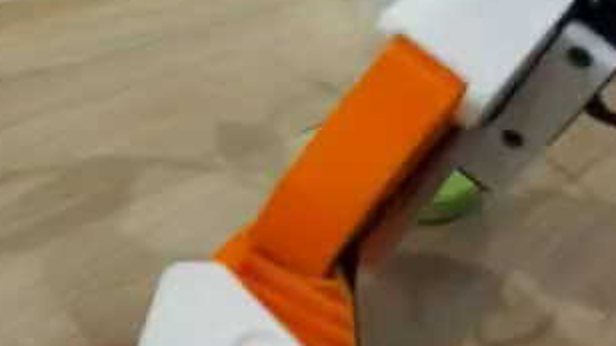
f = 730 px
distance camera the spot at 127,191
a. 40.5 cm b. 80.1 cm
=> a.
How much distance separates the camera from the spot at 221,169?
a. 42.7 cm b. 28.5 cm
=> a.
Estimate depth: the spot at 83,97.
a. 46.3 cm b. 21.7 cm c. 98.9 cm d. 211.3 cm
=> a.
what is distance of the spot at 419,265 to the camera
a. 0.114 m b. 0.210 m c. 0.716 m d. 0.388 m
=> d.
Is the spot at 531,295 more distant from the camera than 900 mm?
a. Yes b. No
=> b.
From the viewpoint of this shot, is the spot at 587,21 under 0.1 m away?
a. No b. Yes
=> a.
